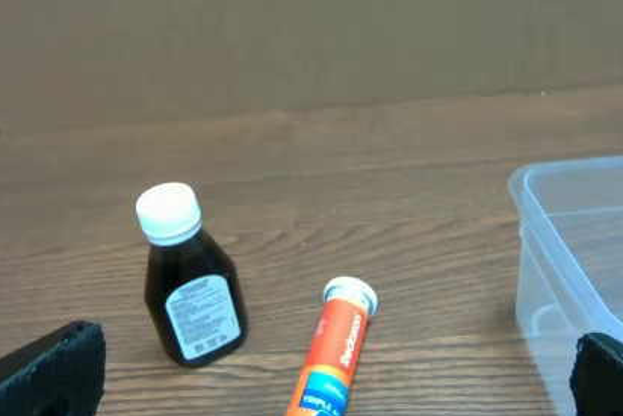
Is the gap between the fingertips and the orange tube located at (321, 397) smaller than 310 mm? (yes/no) Yes
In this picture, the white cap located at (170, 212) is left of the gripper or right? Left
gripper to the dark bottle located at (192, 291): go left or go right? Left
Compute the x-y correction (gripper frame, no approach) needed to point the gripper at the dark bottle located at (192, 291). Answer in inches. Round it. Left 3 in, down 4 in
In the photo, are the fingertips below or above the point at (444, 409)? Above
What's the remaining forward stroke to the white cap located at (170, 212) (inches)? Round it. 6 in
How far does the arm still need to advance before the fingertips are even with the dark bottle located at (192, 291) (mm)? 141 mm
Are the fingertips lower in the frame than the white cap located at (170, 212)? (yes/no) Yes
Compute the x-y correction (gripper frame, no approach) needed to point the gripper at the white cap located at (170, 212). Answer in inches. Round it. Left 3 in, down 2 in
